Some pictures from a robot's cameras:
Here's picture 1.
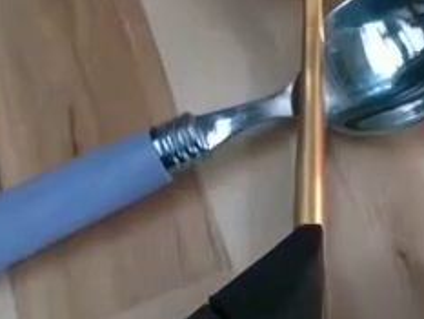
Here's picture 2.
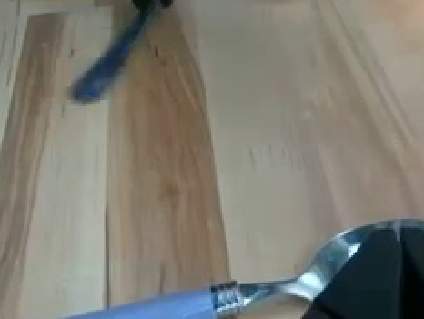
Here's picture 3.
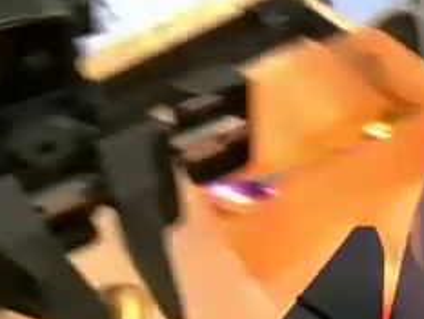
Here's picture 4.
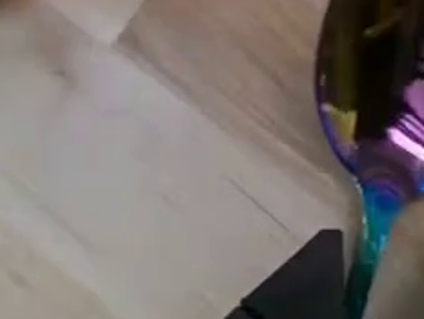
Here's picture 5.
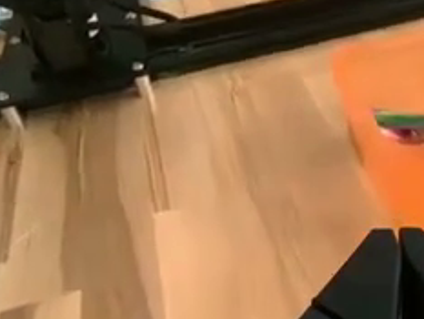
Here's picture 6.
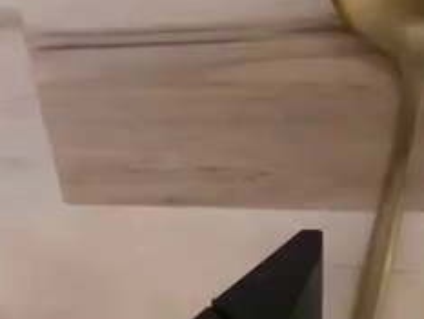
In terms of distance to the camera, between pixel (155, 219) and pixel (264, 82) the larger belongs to pixel (155, 219).
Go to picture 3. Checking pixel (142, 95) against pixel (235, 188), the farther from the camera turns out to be pixel (142, 95).
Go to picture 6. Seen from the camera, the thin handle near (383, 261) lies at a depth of 131 millimetres.
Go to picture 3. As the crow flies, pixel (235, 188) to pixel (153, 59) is 257 millimetres.
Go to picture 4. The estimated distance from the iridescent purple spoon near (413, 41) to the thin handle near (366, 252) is 41 millimetres.
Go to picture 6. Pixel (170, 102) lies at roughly 126 millimetres from the camera.
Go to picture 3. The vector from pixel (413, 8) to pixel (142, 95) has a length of 1867 millimetres.
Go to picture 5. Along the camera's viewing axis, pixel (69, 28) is 509 millimetres out.
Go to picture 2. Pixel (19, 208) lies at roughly 253 millimetres from the camera.
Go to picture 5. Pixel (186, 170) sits 430 millimetres from the camera.
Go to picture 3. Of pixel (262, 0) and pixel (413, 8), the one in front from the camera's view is pixel (262, 0).
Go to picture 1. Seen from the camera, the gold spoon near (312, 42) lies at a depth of 127 millimetres.
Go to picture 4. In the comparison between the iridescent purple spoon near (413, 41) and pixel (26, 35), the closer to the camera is the iridescent purple spoon near (413, 41).
